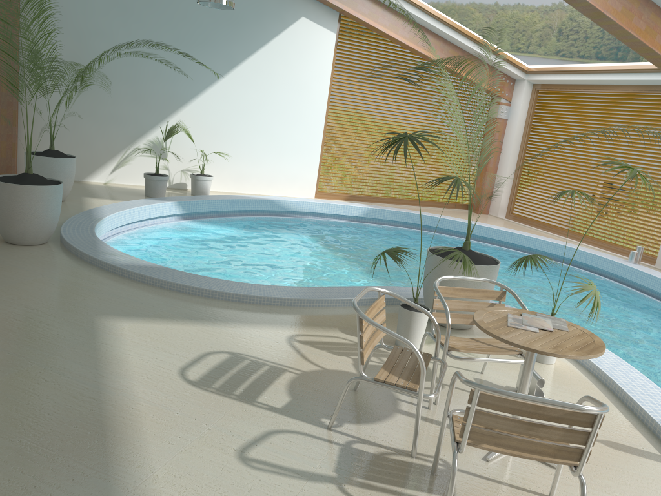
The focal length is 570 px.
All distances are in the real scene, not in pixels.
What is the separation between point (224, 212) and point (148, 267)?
15.5ft

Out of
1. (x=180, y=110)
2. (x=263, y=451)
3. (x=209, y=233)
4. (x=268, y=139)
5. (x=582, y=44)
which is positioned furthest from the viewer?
(x=582, y=44)

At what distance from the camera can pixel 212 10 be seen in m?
10.1

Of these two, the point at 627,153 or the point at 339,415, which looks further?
the point at 627,153

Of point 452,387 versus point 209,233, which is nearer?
point 452,387

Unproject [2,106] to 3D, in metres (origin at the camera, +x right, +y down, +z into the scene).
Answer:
(-5.12, -2.20, 8.92)

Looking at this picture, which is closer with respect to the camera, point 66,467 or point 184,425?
point 66,467

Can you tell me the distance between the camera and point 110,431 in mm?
2903

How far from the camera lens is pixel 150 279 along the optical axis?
17.0 ft

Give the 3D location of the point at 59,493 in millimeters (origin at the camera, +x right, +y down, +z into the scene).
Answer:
(-1148, 1036, 2421)

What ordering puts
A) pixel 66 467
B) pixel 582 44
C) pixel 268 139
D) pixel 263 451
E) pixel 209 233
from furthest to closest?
pixel 582 44
pixel 268 139
pixel 209 233
pixel 263 451
pixel 66 467

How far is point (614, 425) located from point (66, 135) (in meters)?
9.19

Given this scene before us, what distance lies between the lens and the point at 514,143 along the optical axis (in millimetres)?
12725

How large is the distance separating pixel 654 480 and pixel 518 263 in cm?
190

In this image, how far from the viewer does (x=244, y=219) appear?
10.1 meters

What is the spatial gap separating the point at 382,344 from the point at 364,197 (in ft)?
29.8

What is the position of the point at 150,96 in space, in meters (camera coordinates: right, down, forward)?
(-3.16, -2.66, 10.05)

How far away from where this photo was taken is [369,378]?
311 centimetres

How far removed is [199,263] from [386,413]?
4.10 meters

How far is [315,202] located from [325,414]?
25.8 ft

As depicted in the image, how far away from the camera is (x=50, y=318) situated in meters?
4.16

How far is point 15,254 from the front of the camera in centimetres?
552

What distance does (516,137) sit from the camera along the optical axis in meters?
12.7
